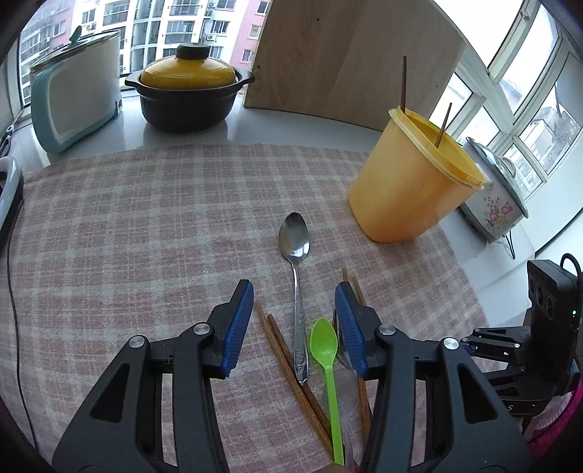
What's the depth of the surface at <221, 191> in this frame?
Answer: Maybe 0.238 m.
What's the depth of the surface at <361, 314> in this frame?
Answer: Maybe 0.087 m.
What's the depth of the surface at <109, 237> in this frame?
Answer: Maybe 0.162 m.
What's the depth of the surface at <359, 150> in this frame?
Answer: Maybe 0.410 m.
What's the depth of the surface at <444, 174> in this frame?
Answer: Maybe 0.160 m.
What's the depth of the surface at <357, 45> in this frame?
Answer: Maybe 0.323 m.
